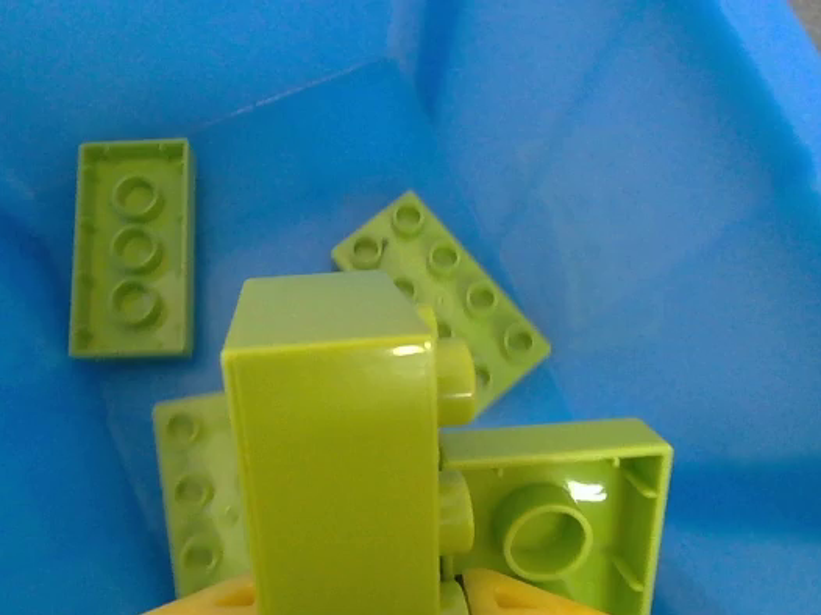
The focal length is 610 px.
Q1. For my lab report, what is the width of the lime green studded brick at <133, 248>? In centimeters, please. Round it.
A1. 3cm

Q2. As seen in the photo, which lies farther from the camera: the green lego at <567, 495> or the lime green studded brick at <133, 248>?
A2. The lime green studded brick

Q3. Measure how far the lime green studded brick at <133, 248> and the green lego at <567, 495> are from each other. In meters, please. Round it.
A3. 0.14m

